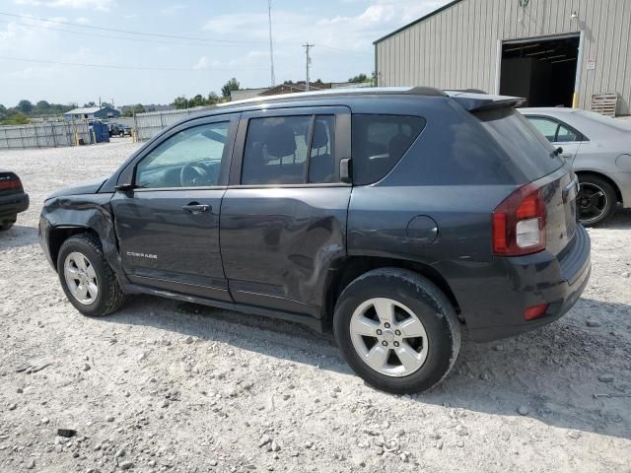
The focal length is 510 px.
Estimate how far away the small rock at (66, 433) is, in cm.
298.4
